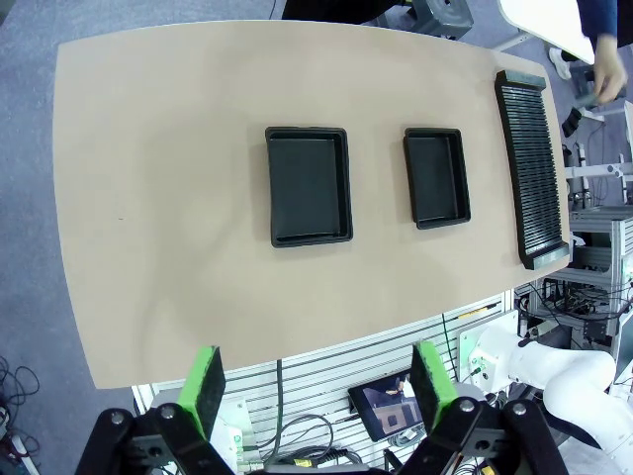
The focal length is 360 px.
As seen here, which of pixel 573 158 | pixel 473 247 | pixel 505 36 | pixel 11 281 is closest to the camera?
pixel 473 247

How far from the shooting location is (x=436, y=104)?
66.7cm

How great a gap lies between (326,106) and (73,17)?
4.675 ft

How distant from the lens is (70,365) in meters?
1.19

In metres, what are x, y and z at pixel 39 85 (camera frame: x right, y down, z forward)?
(-1.180, -0.665, 1.066)

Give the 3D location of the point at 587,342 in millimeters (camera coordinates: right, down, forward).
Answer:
(2096, 780, 2077)

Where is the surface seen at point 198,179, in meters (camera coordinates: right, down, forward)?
(-0.185, -0.097, 0.529)

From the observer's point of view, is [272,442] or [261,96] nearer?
[261,96]

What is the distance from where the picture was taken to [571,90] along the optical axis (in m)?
2.19

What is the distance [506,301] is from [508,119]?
1.760 feet

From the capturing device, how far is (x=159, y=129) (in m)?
0.50

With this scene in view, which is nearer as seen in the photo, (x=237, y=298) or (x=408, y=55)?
(x=237, y=298)

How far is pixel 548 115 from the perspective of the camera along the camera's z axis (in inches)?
31.39

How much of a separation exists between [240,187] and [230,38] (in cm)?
26.5

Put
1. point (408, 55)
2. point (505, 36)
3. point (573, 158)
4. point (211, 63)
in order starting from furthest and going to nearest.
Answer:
point (573, 158) → point (505, 36) → point (408, 55) → point (211, 63)

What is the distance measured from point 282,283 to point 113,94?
425mm

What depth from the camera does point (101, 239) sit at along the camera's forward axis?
483 mm

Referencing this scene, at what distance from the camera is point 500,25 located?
1884 millimetres

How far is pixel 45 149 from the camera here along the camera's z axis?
1113 mm

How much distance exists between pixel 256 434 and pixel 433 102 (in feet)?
2.71

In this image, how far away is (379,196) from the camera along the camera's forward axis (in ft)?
2.09

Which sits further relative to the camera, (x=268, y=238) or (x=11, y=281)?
(x=11, y=281)

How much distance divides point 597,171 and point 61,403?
2.73 m
